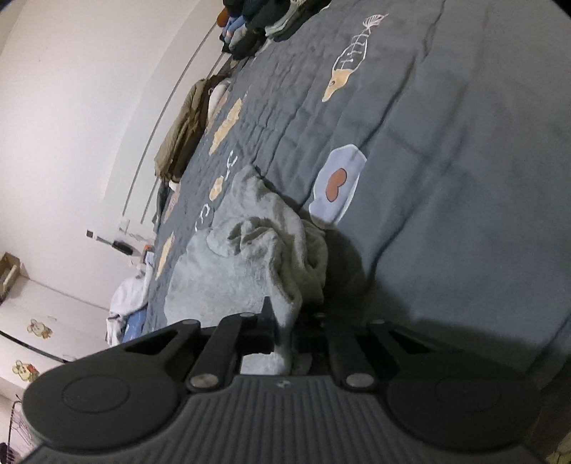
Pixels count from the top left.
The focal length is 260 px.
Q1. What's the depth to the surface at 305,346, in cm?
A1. Roughly 9.3 centimeters.

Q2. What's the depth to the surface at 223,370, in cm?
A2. Roughly 6.2 centimeters.

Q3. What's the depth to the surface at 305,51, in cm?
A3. Roughly 38.0 centimeters.

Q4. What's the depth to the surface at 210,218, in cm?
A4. Roughly 51.1 centimeters.

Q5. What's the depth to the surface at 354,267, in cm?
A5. Roughly 15.5 centimeters.

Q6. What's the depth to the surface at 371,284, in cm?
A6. Roughly 14.1 centimeters.

